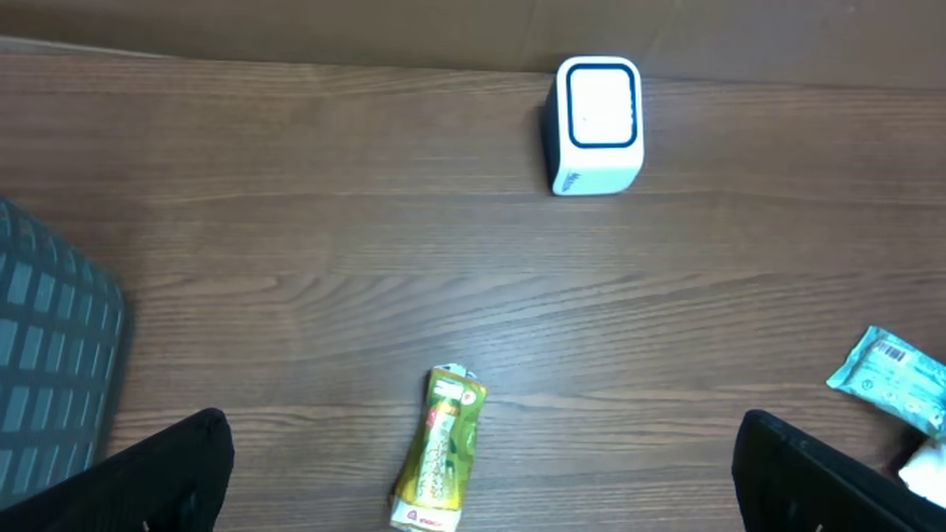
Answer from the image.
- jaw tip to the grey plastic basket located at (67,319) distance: 37.0 cm
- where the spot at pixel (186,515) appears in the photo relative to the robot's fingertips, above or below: below
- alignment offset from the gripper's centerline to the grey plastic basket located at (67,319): left 28.6 cm and down 10.7 cm
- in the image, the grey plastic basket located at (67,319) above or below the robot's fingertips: above
